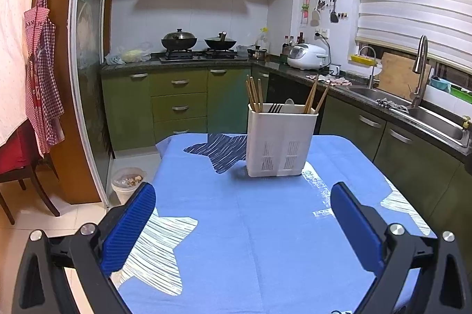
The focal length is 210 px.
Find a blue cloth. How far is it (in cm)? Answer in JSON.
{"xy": [266, 262], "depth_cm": 27.4}
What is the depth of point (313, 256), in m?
0.28
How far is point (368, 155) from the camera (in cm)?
91.1
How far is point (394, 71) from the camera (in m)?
1.15
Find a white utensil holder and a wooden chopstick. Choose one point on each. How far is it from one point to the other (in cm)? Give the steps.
White utensil holder: at (278, 139), depth: about 44.1 cm
Wooden chopstick: at (316, 111), depth: about 43.8 cm
Offset across the image: about 10.3 cm
Depth offset = 44.1 - 43.8 = 0.3 cm
Distance = sqrt(offset across the image^2 + depth offset^2) = sqrt(10.3^2 + 0.3^2) = 10.3 cm
